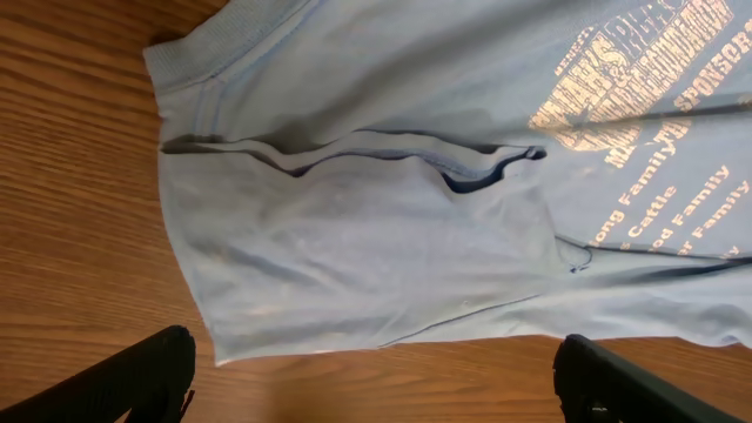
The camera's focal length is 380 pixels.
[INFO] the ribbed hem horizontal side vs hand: left
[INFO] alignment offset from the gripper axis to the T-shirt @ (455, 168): 4.0 centimetres to the right, 0.7 centimetres up
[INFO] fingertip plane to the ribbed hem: 9.7 centimetres
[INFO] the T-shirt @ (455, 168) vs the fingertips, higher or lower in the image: higher
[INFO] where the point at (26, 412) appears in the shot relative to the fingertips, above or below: below
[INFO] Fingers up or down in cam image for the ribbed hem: up
